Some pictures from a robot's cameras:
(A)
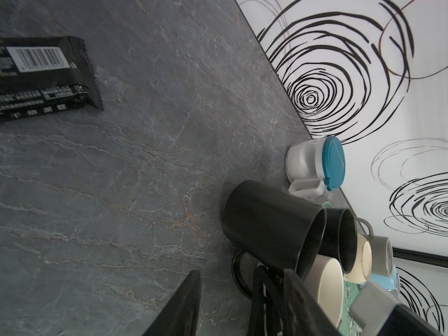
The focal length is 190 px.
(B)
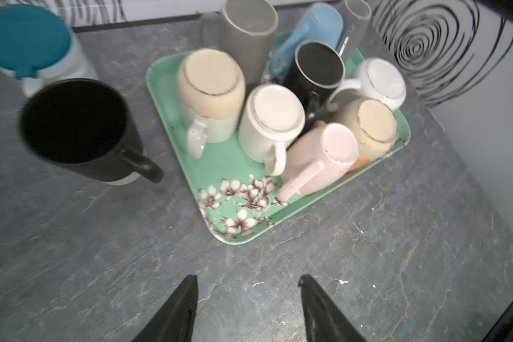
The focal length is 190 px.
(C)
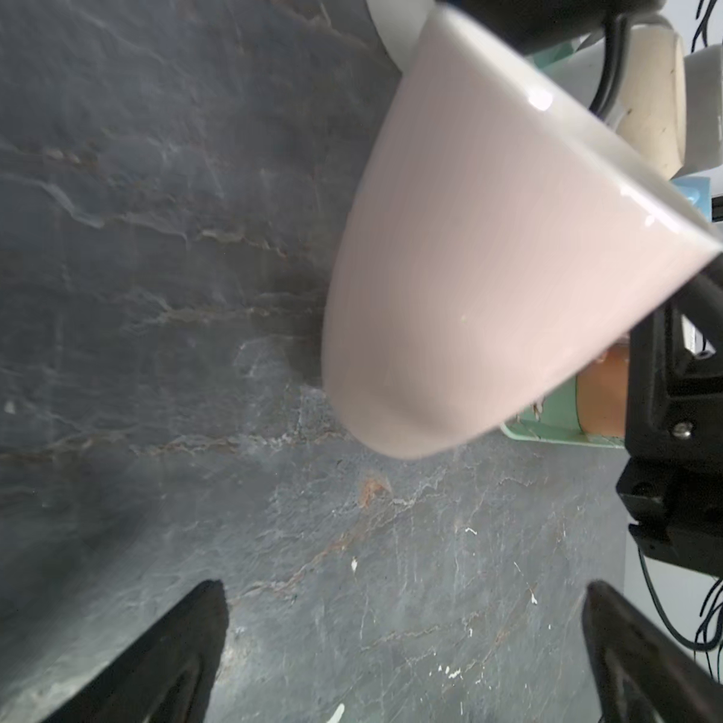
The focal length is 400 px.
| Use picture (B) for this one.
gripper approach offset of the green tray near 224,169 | 21.0cm |
